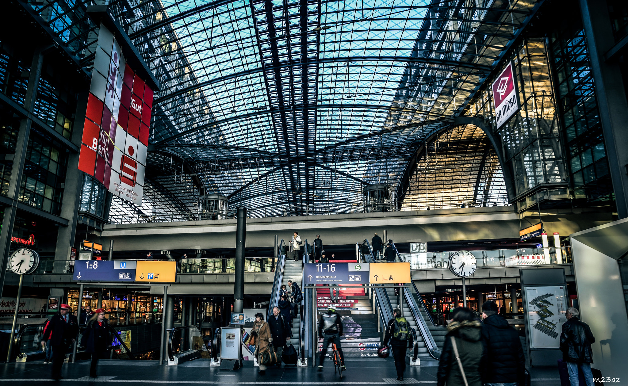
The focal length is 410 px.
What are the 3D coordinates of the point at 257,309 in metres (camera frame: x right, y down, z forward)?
(-2.20, 4.51, 15.73)

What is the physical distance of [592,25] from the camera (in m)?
16.0

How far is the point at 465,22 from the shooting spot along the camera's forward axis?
27.2 meters

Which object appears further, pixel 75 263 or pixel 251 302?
pixel 251 302

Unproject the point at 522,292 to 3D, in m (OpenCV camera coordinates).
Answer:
(5.35, 2.55, 10.43)

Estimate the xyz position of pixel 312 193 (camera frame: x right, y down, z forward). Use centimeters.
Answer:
(-22, 0, 6347)

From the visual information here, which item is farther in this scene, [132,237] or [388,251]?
[132,237]

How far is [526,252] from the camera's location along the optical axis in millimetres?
19922

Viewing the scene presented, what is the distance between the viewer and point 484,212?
101 feet

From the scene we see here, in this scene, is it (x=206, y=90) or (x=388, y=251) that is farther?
(x=206, y=90)

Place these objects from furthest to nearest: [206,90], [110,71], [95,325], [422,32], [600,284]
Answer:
[206,90], [422,32], [110,71], [95,325], [600,284]

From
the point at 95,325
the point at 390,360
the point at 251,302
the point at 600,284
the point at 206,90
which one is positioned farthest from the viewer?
the point at 251,302

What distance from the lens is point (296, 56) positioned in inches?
1196

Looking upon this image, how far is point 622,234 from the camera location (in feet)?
24.0

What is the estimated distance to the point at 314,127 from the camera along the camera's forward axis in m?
41.8

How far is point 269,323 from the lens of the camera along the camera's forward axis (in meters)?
10.1

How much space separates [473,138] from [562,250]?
91.2 feet

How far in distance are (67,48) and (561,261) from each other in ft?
105

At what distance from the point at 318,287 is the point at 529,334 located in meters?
5.37

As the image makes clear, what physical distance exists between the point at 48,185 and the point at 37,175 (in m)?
1.39

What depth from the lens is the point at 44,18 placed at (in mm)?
24969

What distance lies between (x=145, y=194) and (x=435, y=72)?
43324 mm

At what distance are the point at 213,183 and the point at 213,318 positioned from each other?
1804 centimetres
